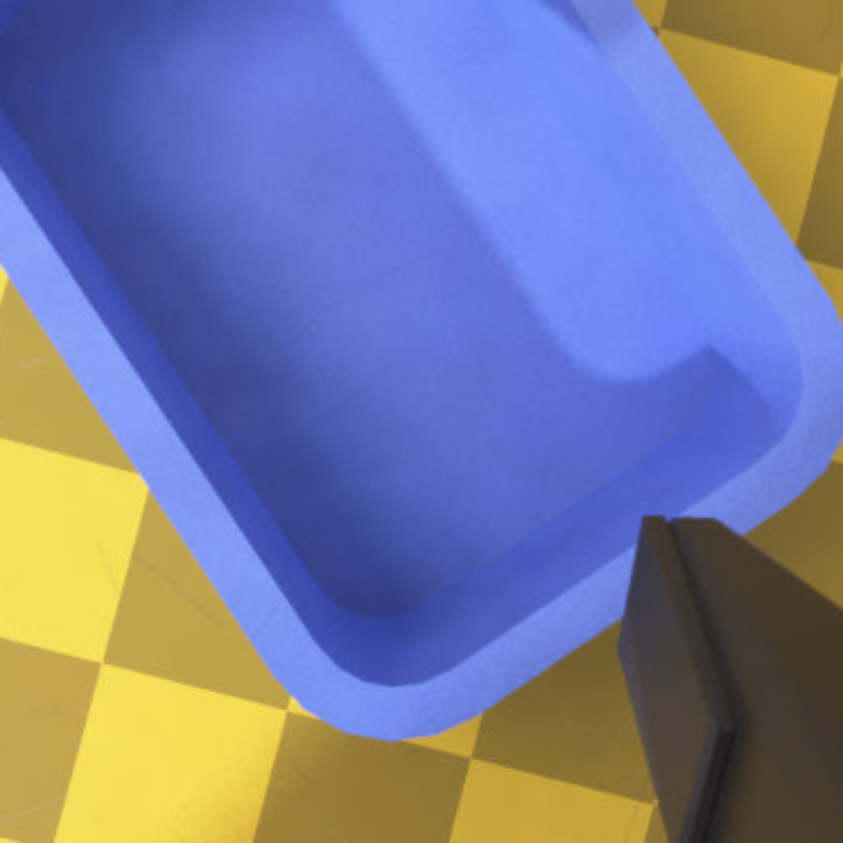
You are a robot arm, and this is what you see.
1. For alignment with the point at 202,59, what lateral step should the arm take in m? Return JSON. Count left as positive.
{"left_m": 0.010}
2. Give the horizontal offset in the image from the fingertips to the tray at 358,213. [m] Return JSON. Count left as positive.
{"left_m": -0.016}
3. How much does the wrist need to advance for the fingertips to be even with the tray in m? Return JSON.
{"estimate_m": 0.103}
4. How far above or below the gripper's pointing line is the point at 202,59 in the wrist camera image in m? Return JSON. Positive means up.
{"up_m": 0.006}
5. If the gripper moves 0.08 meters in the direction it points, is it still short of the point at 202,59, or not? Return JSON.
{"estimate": true}
